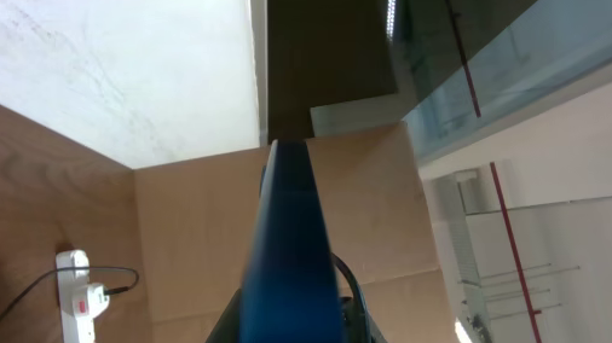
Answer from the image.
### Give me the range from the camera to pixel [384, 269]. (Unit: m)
1.041

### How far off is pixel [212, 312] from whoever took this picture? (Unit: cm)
99.7

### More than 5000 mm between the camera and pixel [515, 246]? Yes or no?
no

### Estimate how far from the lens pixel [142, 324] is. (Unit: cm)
92.1

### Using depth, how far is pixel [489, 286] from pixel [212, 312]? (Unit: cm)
290.0

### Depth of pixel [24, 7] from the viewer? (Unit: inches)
13.3

